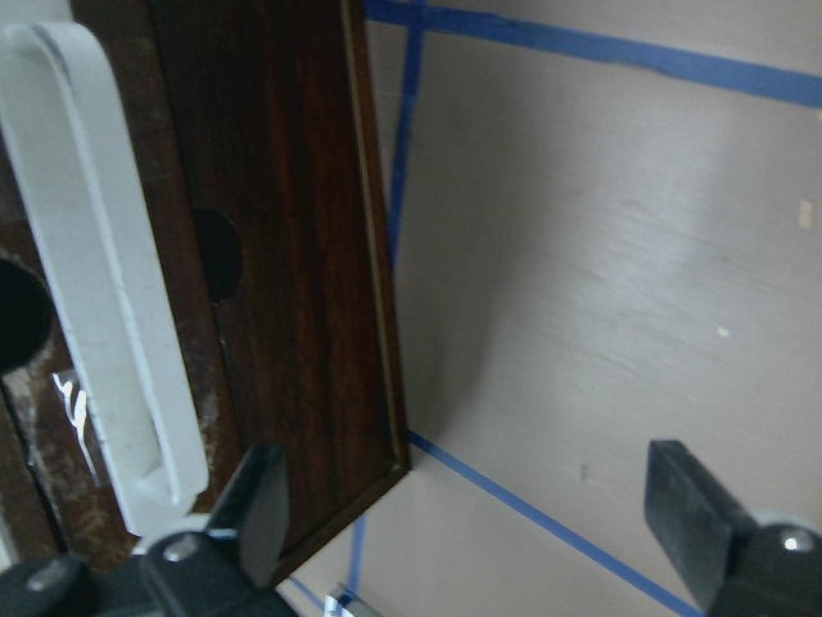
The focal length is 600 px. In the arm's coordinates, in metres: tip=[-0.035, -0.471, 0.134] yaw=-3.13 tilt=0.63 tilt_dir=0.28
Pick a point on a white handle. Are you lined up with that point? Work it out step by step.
White handle: at (61, 109)
Spot straight below the gripper: (633, 301)
Error right in the image ≈ -0.122 m
Error up in the image ≈ 0.086 m
Image right, in the arm's axes = (cos(yaw), sin(yaw)) = (cos(-3.13), sin(-3.13)) = (-1.000, -0.012)
Image up, in the arm's axes = (-sin(yaw), cos(yaw)) = (0.012, -1.000)
Move = error right * image right + error up * image up = -0.122 * (-1.000, -0.012) + 0.086 * (0.012, -1.000) = (0.123, -0.085) m
Target = tip + move = (-0.035, -0.471) + (0.123, -0.085) = (0.088, -0.556) m
Distance to move = sqrt(0.123^2 + (-0.085)^2) = 0.150 m
Lined up (within 0.02 m)? 0.150 >= 0.02, so no
